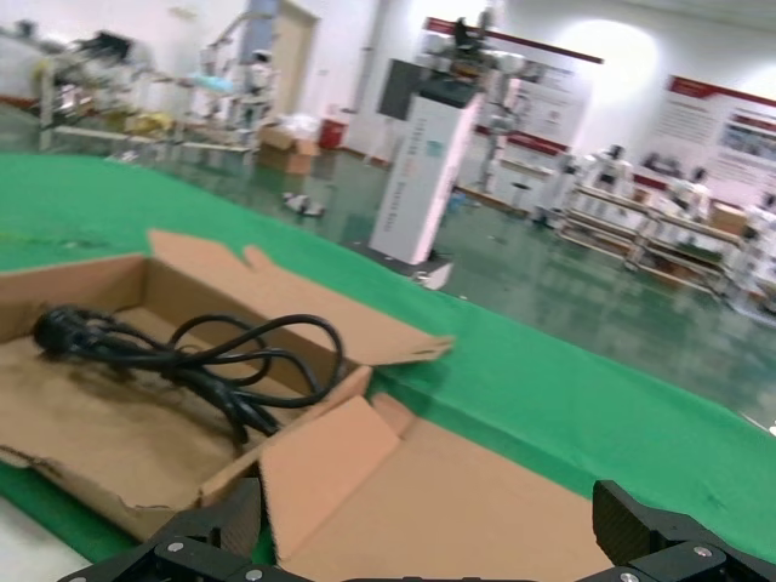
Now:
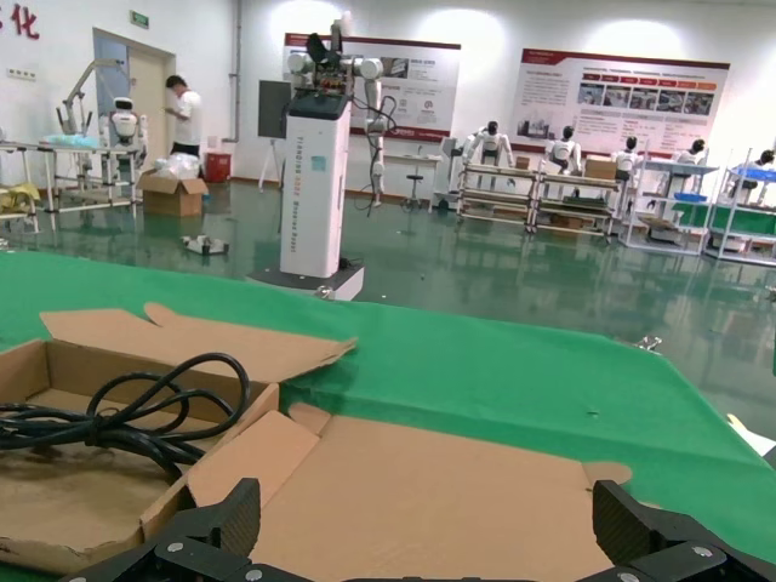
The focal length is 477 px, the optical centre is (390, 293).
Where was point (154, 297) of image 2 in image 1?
[255, 241]
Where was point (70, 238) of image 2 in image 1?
[186, 171]
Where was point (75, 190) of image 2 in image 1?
[201, 129]
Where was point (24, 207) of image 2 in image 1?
[155, 134]
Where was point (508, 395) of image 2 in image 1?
[614, 450]
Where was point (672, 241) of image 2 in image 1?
out of view
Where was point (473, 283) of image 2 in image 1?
[554, 307]
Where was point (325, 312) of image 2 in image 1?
[421, 300]
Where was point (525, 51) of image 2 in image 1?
[674, 79]
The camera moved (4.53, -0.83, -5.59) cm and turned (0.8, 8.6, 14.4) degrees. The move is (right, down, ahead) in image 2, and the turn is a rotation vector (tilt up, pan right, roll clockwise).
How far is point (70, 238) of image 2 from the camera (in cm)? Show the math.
Match in image 1: (186, 171)
Lens distortion: small
Corrected for the turn = (186, 171) rotated by (-0.8, -8.6, -14.4) degrees = (70, 236)
Disparity in y = 236 − 238 = -2 px, too small to triangulate
Depth by eye ≈ 388.0 cm
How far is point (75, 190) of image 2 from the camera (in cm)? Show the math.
Match in image 1: (201, 129)
Lens distortion: small
Corrected for the turn = (201, 129) rotated by (-0.8, -8.6, -14.4) degrees = (76, 189)
Disparity in x = 76 − 75 = 1 px, too small to triangulate
Depth by eye ≈ 481.1 cm
